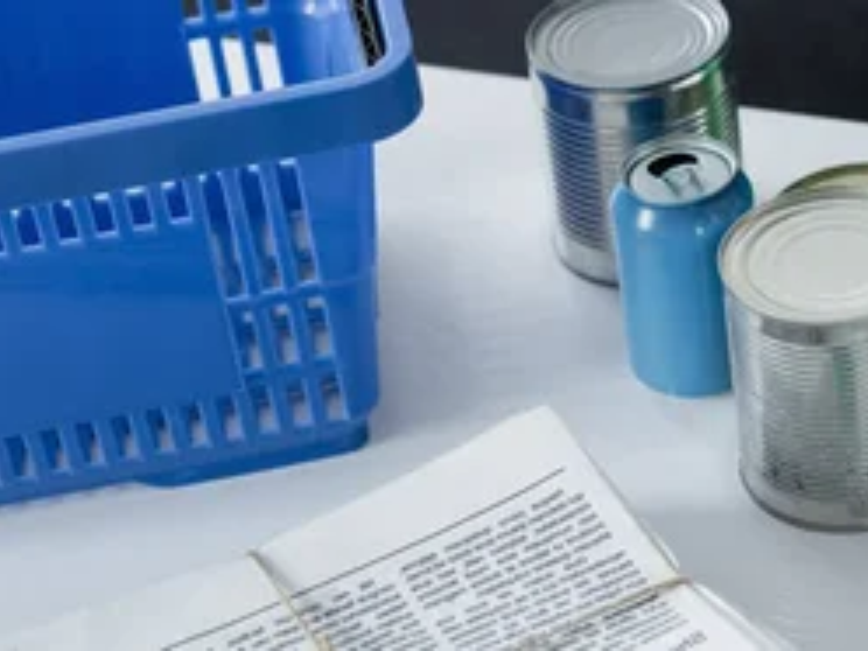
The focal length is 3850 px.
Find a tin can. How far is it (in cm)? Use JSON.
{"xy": [841, 358], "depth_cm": 163.3}
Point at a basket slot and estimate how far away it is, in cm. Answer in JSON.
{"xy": [239, 232], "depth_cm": 169.9}
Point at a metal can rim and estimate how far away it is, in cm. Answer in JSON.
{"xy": [792, 211], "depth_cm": 169.4}
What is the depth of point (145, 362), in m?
1.749
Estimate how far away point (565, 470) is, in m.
1.708
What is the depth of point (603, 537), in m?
1.677
